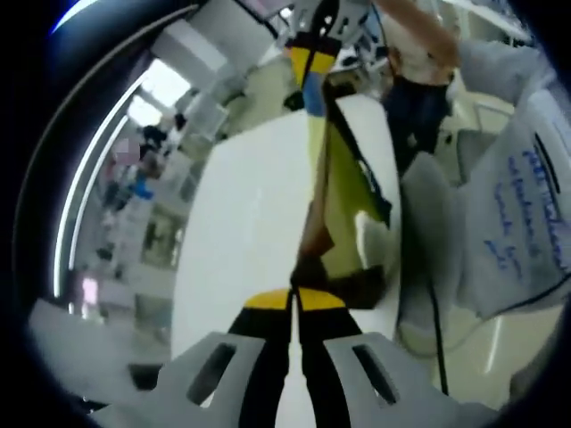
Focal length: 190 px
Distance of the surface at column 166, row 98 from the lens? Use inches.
146.0 in.
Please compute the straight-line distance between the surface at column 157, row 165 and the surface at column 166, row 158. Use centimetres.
roughly 17.2 cm
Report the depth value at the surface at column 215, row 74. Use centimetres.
I'd say 285.4 cm.
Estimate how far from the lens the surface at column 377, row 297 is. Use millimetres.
Somewhere near 447 mm.
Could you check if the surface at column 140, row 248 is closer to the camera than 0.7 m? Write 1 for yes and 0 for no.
0
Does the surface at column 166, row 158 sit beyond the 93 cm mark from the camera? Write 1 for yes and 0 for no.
1
